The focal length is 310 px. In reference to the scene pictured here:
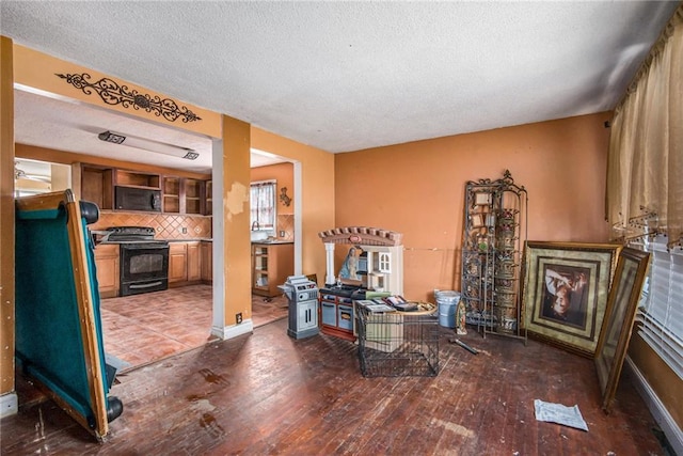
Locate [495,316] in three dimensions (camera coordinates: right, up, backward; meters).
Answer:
(1.86, -1.07, -3.74)

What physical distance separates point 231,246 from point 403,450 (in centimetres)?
257

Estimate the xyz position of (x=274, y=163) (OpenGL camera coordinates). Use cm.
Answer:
(-129, 124, -603)

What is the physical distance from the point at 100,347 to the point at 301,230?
3.01 metres

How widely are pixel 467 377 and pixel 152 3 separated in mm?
3383

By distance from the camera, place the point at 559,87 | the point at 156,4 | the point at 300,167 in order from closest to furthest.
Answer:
1. the point at 156,4
2. the point at 559,87
3. the point at 300,167

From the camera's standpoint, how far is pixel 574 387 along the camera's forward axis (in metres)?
2.47

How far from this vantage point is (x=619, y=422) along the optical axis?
6.66 feet

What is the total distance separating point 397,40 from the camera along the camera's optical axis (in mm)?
2031

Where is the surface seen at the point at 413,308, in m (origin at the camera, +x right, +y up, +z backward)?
(0.64, -0.71, -2.78)

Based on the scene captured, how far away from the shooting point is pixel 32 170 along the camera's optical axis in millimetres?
6316

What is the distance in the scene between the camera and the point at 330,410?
2.14 meters

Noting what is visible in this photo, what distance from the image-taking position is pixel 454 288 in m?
4.20

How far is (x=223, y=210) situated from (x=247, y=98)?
1207 millimetres

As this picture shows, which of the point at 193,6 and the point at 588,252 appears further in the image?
the point at 588,252

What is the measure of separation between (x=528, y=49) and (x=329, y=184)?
3458 mm

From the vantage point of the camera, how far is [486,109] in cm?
324

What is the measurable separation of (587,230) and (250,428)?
378 cm

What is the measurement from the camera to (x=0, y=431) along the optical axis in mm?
1916

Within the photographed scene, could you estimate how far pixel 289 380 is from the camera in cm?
255

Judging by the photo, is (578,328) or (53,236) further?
(578,328)

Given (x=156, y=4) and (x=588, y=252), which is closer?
(x=156, y=4)

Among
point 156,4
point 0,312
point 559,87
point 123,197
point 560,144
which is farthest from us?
point 123,197
